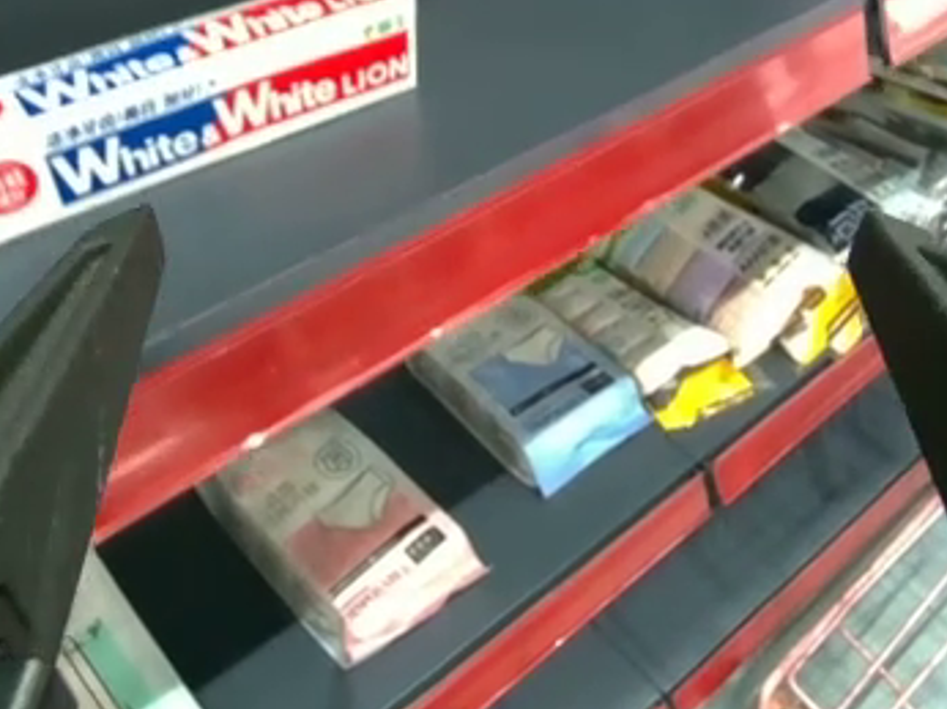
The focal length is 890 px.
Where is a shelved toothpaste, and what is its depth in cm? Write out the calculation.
Position in the image: (132, 116)
Opposite edges: (110, 41), (153, 185)
Size in pixels = √((153 - 110)² + (185 - 41)²) = 150 px
Physical size ≈ 5.1 cm
Depth = focal length × physical size / size in pixels = 890 × 5.1 / 150 = 30.3 cm
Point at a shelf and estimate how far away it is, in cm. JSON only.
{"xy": [611, 17], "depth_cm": 40.5}
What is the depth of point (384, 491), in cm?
64.1
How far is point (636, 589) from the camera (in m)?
1.019
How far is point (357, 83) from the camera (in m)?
0.344
